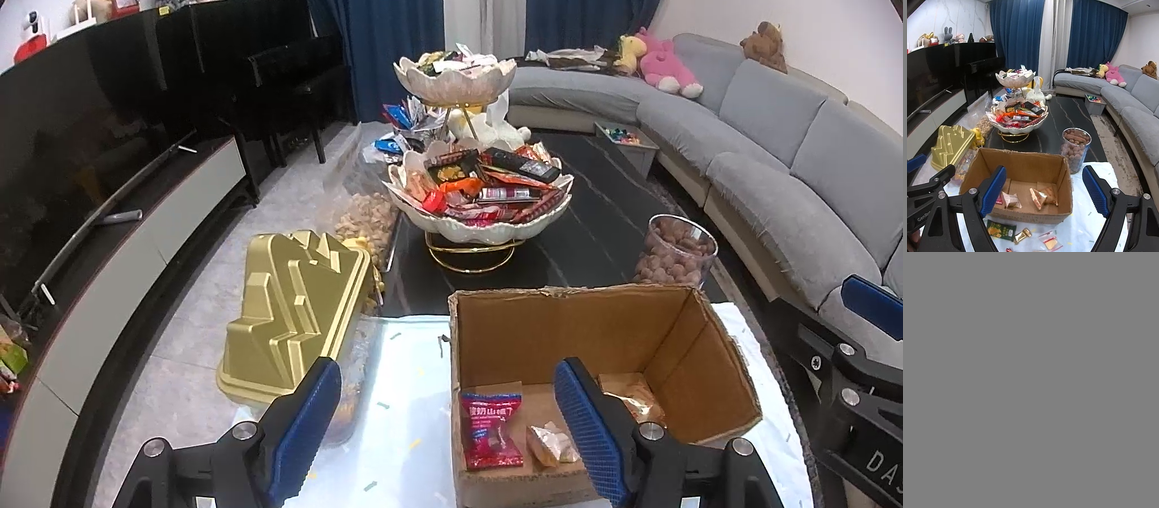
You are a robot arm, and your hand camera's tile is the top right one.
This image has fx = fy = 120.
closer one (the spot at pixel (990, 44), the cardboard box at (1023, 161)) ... The cardboard box at (1023, 161)
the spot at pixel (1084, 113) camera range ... 0.779m
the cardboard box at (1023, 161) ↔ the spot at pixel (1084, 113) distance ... 0.637m
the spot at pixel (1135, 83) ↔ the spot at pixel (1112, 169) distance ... 1.897m
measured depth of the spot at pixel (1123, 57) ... 1.779m
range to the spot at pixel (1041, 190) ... 0.307m
